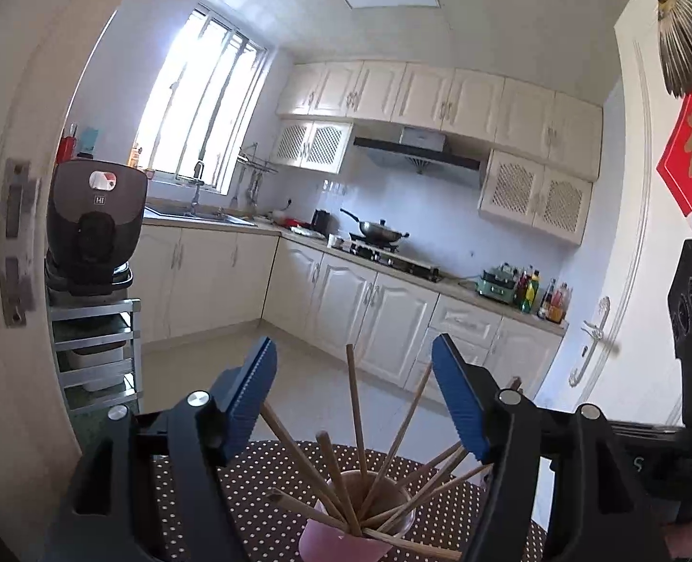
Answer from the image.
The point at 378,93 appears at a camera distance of 1.9 metres.
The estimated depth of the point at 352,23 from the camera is 1.5 metres.
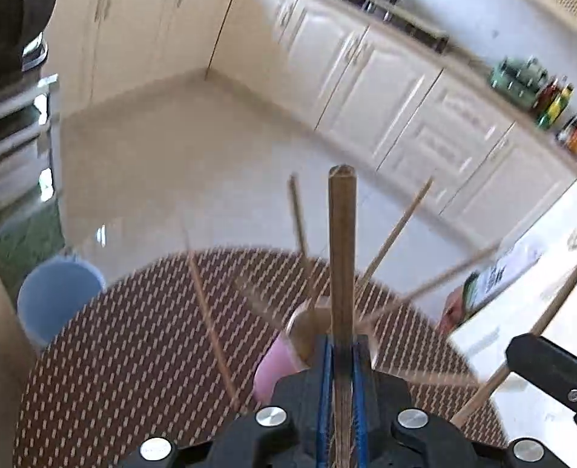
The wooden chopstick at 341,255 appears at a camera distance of 0.1 metres.
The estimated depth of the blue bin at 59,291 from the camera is 0.8 metres.
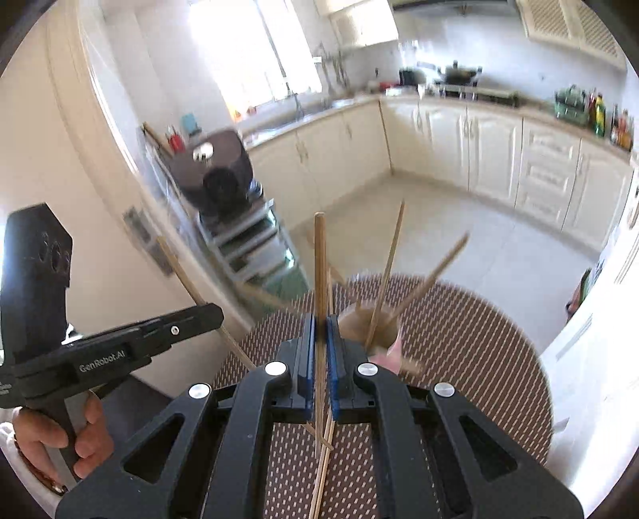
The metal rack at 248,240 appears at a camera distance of 0.9 metres.
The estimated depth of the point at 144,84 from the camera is 1.1 metres.
